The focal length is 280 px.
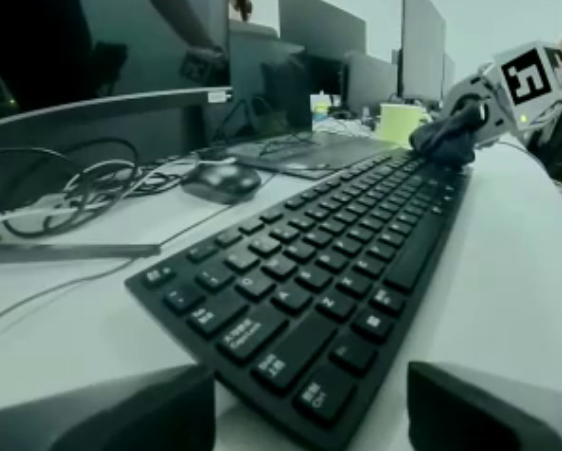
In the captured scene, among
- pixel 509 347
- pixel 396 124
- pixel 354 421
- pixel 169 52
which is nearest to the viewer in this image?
pixel 354 421

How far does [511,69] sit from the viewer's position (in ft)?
0.767

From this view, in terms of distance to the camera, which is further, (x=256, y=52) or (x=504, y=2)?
(x=504, y=2)

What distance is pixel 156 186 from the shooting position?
1.199ft

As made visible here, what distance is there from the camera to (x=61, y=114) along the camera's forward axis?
0.185m

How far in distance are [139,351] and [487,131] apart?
1.422 feet

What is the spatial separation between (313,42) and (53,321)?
1.057 metres

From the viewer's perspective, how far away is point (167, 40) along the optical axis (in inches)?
9.26

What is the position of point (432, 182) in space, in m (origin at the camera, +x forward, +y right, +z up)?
(0.287, 0.167, 0.048)

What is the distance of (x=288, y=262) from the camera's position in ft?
0.501

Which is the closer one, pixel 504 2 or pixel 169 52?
pixel 169 52

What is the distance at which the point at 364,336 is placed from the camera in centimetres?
11.3

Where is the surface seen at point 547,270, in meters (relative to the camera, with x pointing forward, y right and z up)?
(0.161, 0.201, -0.034)

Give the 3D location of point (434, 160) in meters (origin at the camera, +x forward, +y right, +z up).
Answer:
(0.371, 0.220, 0.096)

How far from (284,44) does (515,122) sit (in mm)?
492

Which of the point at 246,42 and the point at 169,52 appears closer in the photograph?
the point at 169,52

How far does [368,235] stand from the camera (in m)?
0.179

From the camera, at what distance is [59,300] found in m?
0.164

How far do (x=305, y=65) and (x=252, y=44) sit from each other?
0.578ft

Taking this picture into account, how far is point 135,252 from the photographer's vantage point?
21.0cm

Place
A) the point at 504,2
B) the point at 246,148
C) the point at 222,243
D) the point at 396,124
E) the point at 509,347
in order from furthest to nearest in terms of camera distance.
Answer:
1. the point at 504,2
2. the point at 396,124
3. the point at 246,148
4. the point at 222,243
5. the point at 509,347

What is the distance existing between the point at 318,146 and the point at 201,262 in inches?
16.35

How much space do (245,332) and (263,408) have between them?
0.032 metres
